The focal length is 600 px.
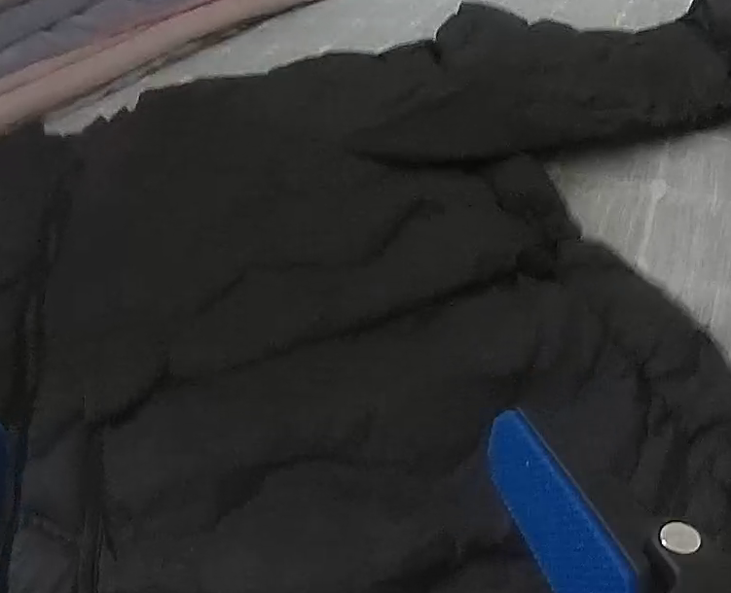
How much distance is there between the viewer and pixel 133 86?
634 mm

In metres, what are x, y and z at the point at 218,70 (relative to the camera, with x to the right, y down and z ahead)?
(-0.156, -0.248, 0.611)

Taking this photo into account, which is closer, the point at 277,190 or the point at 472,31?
the point at 277,190

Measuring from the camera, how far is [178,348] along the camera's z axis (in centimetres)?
26.5

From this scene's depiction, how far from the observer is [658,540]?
0.074 metres

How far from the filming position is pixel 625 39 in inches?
17.38

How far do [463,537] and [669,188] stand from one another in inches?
9.92

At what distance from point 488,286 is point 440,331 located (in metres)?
0.033

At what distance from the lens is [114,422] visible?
24.4 cm

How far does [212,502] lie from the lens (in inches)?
8.14

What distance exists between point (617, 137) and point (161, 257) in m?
0.302

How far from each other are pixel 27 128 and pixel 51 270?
0.286 meters

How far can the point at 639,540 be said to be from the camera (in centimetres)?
7.6

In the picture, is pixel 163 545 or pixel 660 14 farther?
pixel 660 14

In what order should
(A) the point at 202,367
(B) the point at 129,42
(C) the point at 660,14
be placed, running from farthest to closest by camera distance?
(B) the point at 129,42 > (C) the point at 660,14 > (A) the point at 202,367

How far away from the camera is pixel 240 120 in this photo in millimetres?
424

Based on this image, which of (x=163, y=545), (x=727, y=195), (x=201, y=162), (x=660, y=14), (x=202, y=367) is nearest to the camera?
(x=163, y=545)

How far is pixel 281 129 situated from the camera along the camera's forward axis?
0.397 metres

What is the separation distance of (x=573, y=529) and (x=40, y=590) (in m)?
0.197

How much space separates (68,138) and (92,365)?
340 mm

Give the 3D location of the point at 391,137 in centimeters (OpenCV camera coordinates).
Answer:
(1.7, -9.5, 35.3)

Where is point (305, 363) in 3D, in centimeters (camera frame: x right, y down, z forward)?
(-2.4, 2.7, 24.3)

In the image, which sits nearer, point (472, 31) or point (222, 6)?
point (472, 31)
